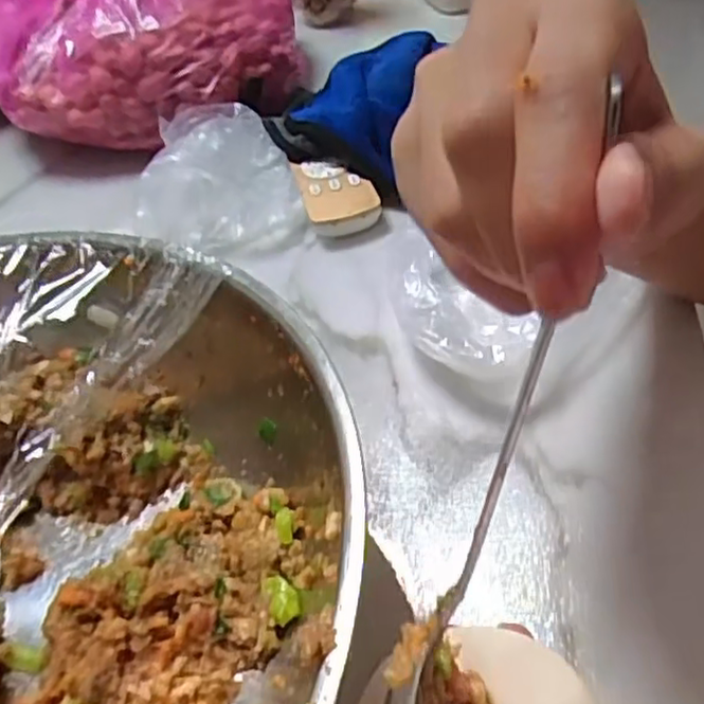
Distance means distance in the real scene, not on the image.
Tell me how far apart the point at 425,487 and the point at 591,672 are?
0.113 m

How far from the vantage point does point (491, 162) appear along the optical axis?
143 millimetres

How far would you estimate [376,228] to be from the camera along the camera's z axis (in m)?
0.461

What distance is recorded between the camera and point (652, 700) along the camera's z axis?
0.235 metres

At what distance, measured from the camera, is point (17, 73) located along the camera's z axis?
1.728ft

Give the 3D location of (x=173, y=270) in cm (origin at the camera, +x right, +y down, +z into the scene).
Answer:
(-7.5, -3.6, 32.1)

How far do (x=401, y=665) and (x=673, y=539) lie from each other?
0.566 ft

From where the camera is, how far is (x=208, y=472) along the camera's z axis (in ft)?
1.118

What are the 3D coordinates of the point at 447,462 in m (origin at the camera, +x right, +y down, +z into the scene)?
(0.047, 0.052, 0.334)

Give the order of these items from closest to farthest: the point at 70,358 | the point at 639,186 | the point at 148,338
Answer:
1. the point at 639,186
2. the point at 148,338
3. the point at 70,358

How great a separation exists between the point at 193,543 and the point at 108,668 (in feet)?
0.164

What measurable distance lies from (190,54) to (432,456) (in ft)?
1.160

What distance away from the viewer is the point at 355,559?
0.209m

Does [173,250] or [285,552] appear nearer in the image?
[285,552]

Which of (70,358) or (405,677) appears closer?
(405,677)

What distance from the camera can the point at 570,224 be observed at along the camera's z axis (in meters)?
0.128

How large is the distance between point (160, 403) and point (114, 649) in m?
0.117

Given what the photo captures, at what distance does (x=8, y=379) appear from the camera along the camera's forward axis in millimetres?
361

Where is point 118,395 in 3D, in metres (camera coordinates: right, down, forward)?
(-0.105, 0.019, 0.350)

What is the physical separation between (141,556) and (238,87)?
362 millimetres

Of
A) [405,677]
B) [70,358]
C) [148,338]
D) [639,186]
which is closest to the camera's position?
[639,186]

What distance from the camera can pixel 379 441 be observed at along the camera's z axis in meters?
0.352

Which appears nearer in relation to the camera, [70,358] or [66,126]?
[70,358]
